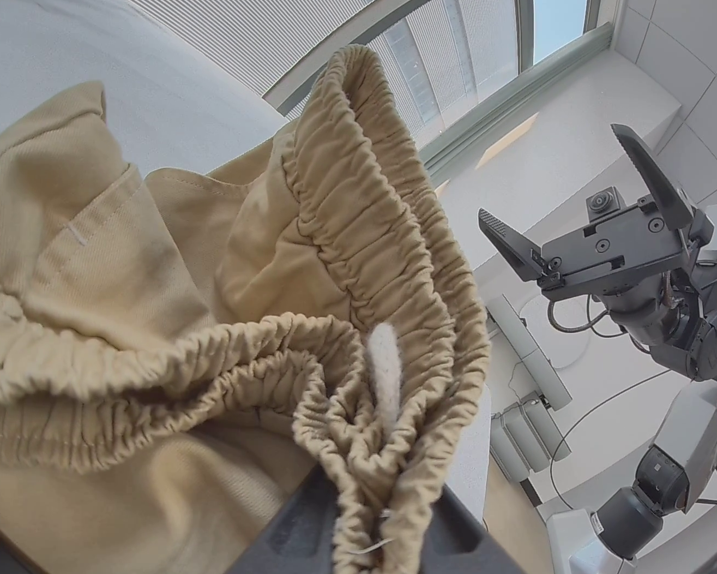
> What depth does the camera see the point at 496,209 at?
1787mm.
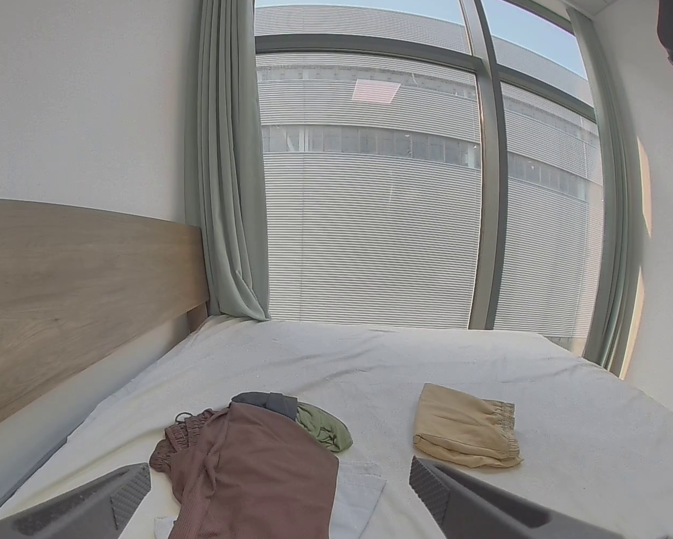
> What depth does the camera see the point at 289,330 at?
1236mm.
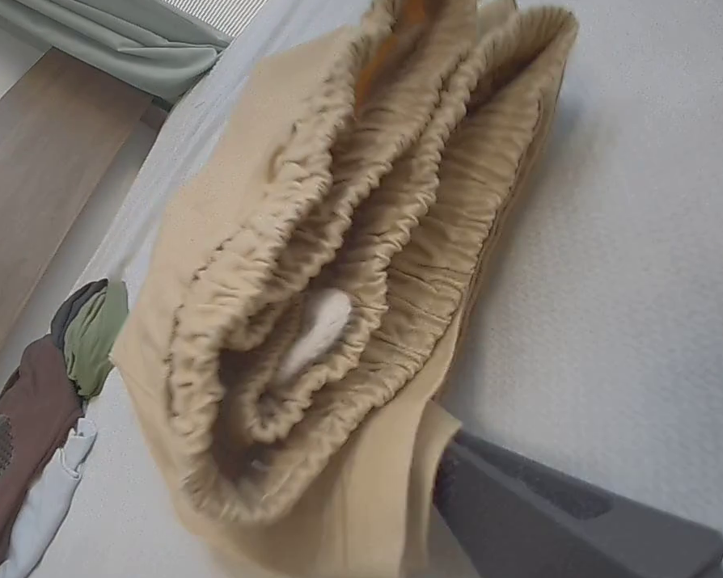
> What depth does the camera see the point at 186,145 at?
630mm.
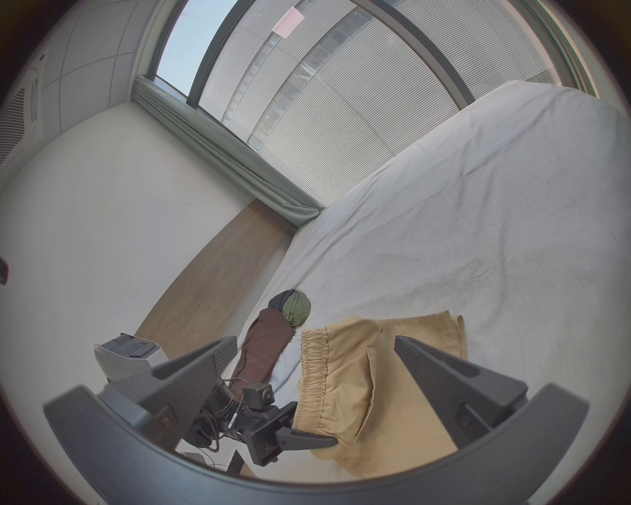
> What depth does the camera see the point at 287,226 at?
1506mm.
